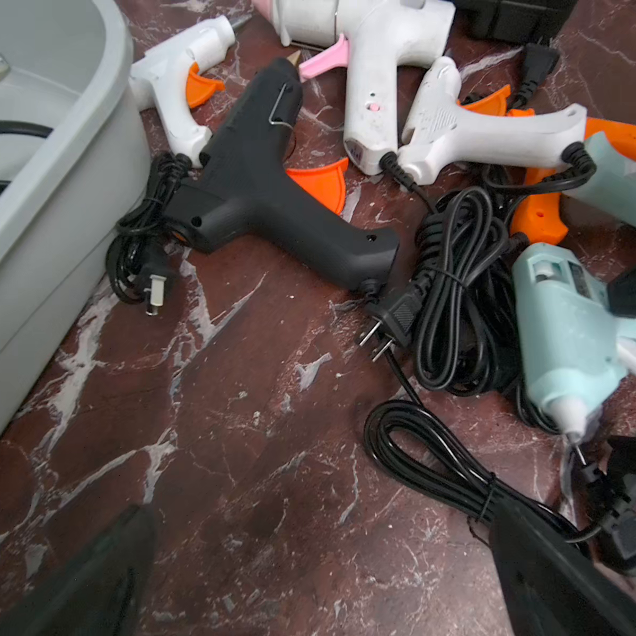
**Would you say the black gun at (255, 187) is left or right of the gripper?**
That's left.

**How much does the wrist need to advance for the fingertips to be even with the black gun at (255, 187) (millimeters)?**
About 161 millimeters along the axis.

